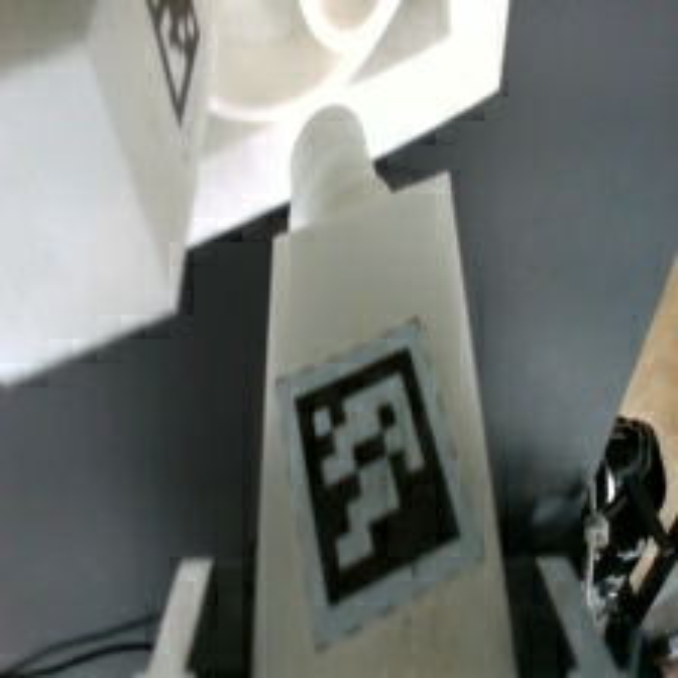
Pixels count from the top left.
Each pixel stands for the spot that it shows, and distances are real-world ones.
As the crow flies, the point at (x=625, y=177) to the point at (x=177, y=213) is 10.0 inches.
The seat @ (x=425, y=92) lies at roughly 6.6 inches from the camera.
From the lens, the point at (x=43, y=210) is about 3.1 inches away.
